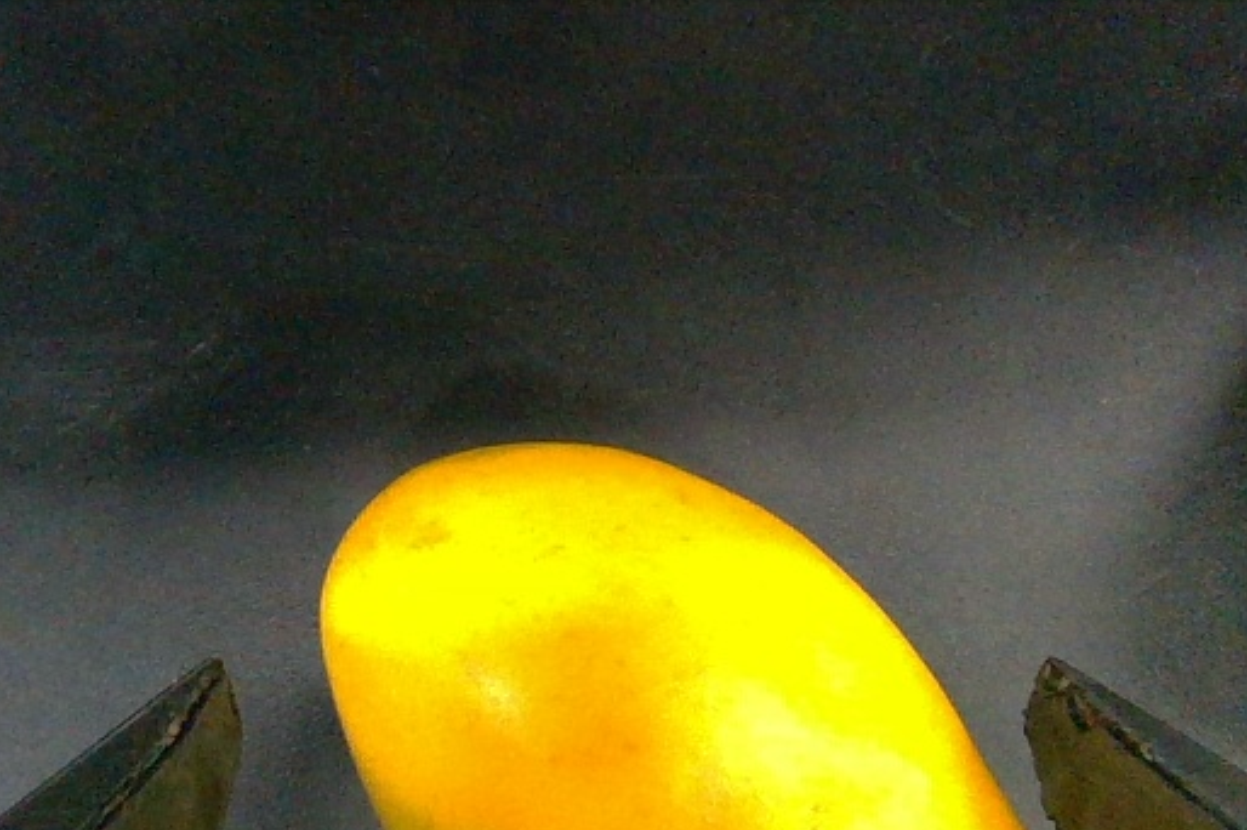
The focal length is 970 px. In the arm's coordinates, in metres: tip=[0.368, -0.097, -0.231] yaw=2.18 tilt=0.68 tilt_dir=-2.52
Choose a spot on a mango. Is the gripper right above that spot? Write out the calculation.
Mango: pixel (682, 797)
Where the gripper would land: (610, 684)
Error right in the picture ≈ 0.004 m
Error up in the picture ≈ -0.008 m
Picture right, in the arm's axes = (cos(yaw), sin(yaw)) = (cos(2.18), sin(2.18)) = (-0.572, 0.820)
Picture up, in the arm's axes = (-sin(yaw), cos(yaw)) = (-0.820, -0.572)
Move = error right × picture right + error up × picture up = 0.004 × (-0.572, 0.820) + (-0.008) × (-0.820, -0.572) = (0.004, 0.008) m
New position = tip + move = (0.368, -0.097) + (0.004, 0.008) = (0.372, -0.089) m
Length of the move = √(0.004² + 0.008²) = 0.009 m
Lined up (within 0.02 m)? 0.009 < 0.02, so yes
